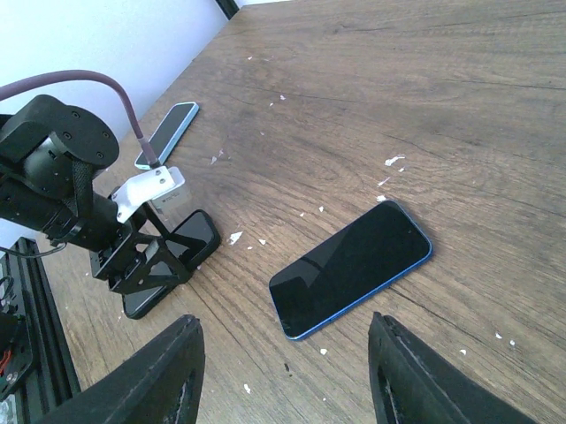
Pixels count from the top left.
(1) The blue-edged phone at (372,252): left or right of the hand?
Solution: Confirmed: right.
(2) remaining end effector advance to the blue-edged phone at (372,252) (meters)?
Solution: Still 0.186 m.
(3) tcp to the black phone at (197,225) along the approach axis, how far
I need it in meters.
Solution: That'd be 0.317 m.
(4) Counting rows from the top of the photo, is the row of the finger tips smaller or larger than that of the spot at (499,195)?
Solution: The row number is larger for the finger tips.
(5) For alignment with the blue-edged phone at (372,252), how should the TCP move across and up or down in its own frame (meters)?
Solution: It's 0.075 m to the right and 0.087 m down in the gripper's frame.
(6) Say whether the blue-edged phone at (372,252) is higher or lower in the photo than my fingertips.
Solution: The blue-edged phone at (372,252) is higher in the photo.
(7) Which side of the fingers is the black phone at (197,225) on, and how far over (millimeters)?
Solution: Something like 112 mm to the left.
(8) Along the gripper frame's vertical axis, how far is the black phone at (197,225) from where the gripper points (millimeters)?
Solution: The up/down move of the end effector in its own frame that lines it up with the black phone at (197,225) is 130 mm down.
